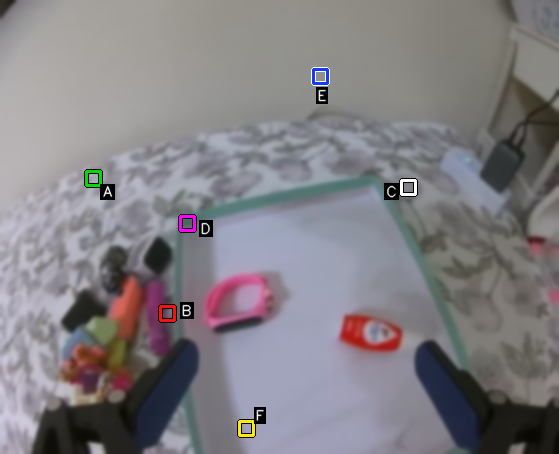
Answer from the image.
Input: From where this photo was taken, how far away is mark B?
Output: ~23.9 centimeters
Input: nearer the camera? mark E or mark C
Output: Mark C
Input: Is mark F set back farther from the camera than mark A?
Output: No
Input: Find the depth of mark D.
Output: ~28.2 centimeters
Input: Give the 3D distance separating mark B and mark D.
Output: ~10.0 centimeters
